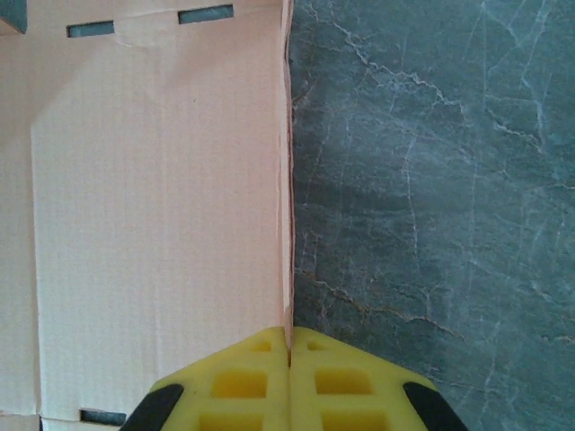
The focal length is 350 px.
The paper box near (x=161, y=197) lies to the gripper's left.
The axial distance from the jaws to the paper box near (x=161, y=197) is 1.7 inches.
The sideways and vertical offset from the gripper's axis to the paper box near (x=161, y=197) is 1.8 inches to the left and 0.9 inches up.
